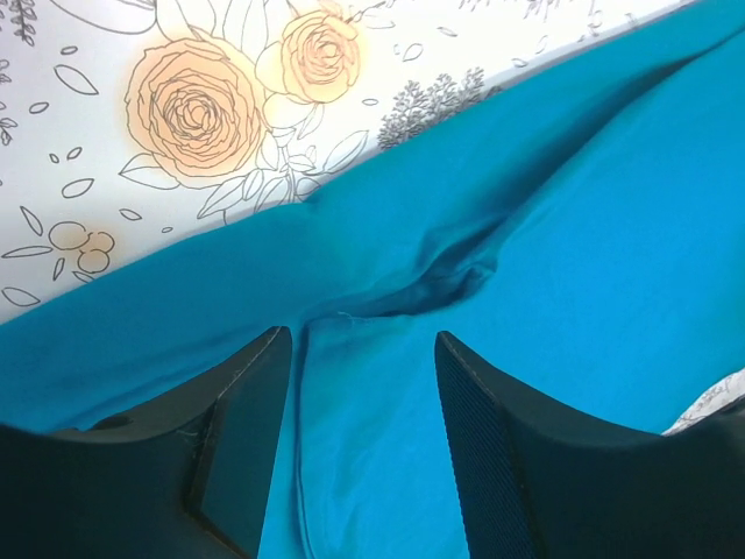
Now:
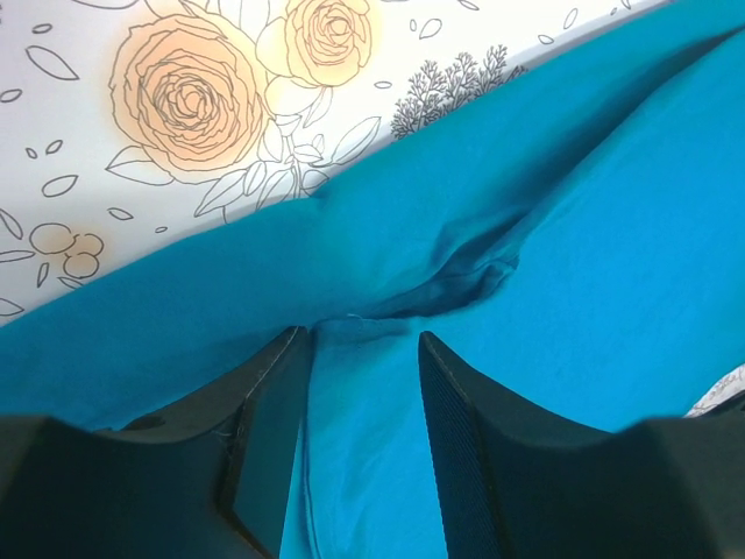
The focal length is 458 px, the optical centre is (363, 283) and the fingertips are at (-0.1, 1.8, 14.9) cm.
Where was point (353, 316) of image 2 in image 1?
[343, 314]
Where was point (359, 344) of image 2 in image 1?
[348, 342]
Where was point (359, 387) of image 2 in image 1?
[348, 381]
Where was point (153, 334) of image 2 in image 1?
[156, 325]
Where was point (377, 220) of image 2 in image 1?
[364, 223]
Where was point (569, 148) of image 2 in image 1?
[544, 160]
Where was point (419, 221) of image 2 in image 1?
[404, 225]
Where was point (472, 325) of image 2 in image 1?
[454, 324]
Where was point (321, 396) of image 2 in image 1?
[313, 392]
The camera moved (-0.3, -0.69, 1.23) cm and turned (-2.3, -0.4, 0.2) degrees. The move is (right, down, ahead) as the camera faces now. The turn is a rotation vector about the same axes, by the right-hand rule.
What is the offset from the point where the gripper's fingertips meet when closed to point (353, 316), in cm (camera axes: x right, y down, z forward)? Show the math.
Same point in image 1: (343, 314)
Lens distortion: small
With the camera's turn undone = (343, 314) rotated by (2.3, 0.4, -0.2) degrees = (346, 296)
Disparity in y = 296 − 316 = -20 px
Pixels from centre = 296 − 283 = 13 px
Depth = (focal length × move down − pixels from centre × move ahead) / disparity = (458 × (-0.69) − 13 × 1.23) / (-20) = (-316.02 − 15.99) / (-20) = -332.01 / (-20) = 16.6 cm
Right of the camera = (x − centre x) × depth / focal length = (353 − 363) × 16.6 / 458 = -0.4 cm
Down from the camera = (y − centre y) × depth / focal length = (316 − 283) × 16.6 / 458 = 1.2 cm
From the fingertips = (right, down, depth) − fingertips = (-0.4, 1.2, 16.6) − (-0.1, 1.8, 14.9) = (-0.3, -0.6, 1.7) cm
Between the fingers? no
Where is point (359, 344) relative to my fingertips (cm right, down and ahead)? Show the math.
Same point in image 1: (348, 342)
Lens distortion: small
With the camera's turn undone = (348, 342) rotated by (2.3, 0.4, -0.2) degrees = (351, 323)
Disparity in y = 323 − 344 = -21 px
Pixels from centre = 323 − 283 = 40 px
Depth = (focal length × move down − pixels from centre × move ahead) / disparity = (458 × (-0.69) − 40 × 1.23) / (-21) = (-316.02 − 49.2) / (-21) = -365.22 / (-21) = 17.4 cm
Right of the camera = (x − centre x) × depth / focal length = (359 − 363) × 17.4 / 458 = -0.2 cm
Down from the camera = (y − centre y) × depth / focal length = (344 − 283) × 17.4 / 458 = 2.3 cm
From the fingertips = (right, down, depth) − fingertips = (-0.2, 2.3, 17.4) − (-0.1, 1.8, 14.9) = (-0.1, 0.5, 2.5) cm
Between the fingers? no
